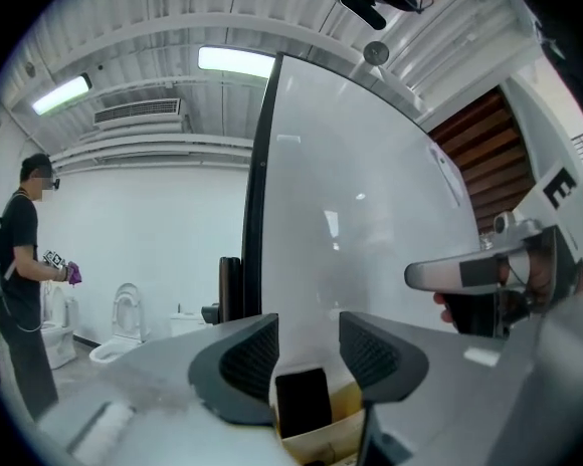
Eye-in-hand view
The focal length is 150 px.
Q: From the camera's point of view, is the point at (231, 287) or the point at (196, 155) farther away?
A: the point at (196, 155)
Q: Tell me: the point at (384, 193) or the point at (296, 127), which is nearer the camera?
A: the point at (384, 193)
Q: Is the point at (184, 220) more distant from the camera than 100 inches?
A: no
